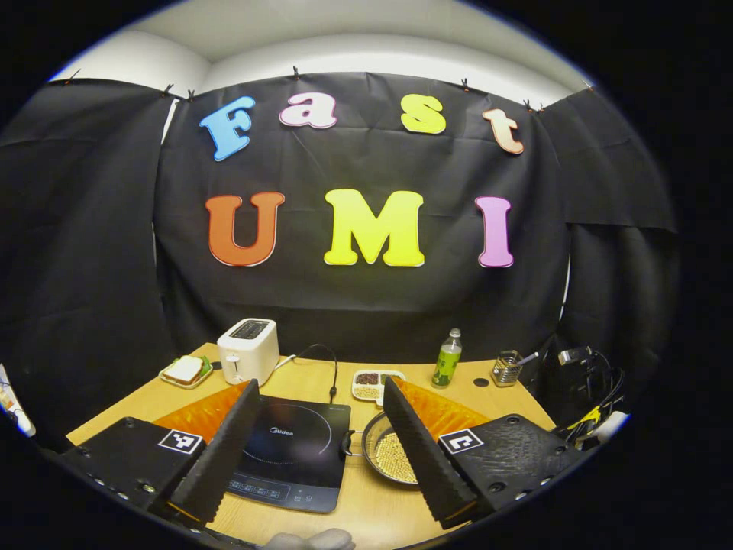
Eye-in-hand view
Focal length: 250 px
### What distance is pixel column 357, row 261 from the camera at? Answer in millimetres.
796

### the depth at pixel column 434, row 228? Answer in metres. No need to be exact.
0.80

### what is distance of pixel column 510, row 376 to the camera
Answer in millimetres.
544

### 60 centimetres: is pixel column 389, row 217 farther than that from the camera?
yes

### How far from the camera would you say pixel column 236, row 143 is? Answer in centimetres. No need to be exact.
71

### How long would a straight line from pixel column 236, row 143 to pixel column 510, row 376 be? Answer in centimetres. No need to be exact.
127

